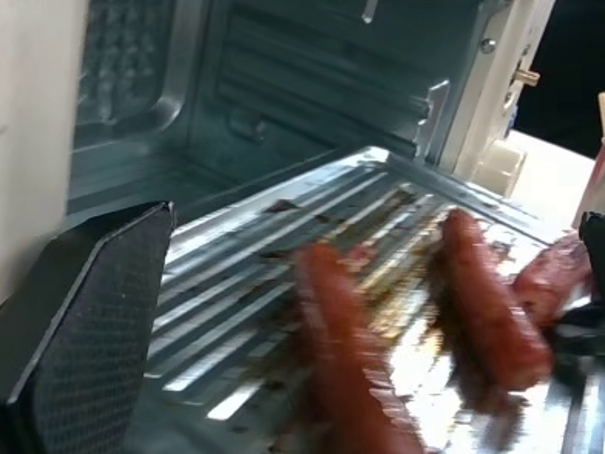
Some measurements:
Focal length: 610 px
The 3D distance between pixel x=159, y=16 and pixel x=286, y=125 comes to 11.1 centimeters.
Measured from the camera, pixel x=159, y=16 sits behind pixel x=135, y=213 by 29.0 centimeters.
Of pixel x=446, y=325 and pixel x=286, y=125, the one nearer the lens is pixel x=446, y=325.
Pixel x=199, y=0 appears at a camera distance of 40.0 centimeters.
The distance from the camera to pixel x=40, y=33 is 9.5 centimeters.
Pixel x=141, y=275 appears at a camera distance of 9.2 centimeters.
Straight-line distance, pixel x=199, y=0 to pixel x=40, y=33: 33.0 centimeters.
